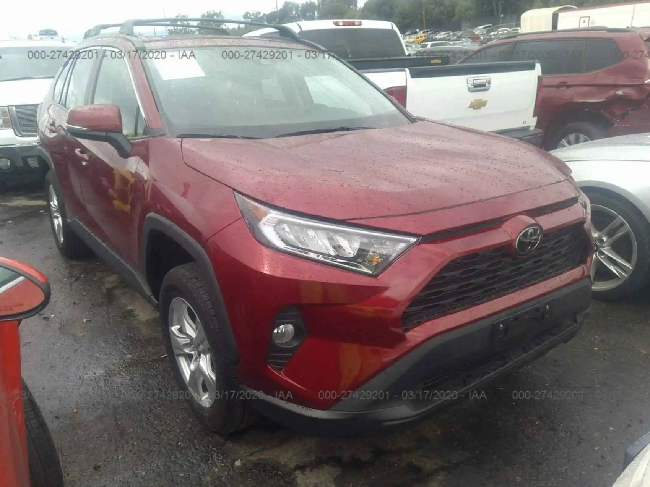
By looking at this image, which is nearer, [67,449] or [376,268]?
[376,268]

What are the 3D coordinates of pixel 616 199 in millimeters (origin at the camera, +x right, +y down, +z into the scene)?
(1853, -278, 3595)

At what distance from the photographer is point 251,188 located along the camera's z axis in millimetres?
2073

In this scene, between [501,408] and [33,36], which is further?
[33,36]

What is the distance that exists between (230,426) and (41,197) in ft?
20.3

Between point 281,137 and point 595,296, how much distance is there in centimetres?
248

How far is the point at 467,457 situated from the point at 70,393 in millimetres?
2108

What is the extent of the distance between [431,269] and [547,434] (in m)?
1.24

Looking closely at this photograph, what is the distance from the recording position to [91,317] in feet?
12.8

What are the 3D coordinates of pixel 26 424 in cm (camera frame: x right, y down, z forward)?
(-106, 64, 193)

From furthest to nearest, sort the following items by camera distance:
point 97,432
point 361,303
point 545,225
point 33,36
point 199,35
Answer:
point 33,36, point 199,35, point 97,432, point 545,225, point 361,303

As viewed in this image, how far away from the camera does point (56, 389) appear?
10.0 feet

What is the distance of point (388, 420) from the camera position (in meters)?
1.98

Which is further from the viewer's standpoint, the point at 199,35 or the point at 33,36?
the point at 33,36

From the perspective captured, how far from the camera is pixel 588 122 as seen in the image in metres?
6.50

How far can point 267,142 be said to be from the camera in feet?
8.64

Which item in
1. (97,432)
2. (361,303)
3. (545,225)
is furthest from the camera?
(97,432)

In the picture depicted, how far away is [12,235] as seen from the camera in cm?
574

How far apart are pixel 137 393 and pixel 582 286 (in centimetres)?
230

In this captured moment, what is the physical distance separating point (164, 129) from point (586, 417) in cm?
247

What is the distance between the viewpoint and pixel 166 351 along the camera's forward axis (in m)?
3.00

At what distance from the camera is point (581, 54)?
6774 millimetres

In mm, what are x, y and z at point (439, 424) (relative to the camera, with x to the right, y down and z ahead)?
(556, 881, 2703)
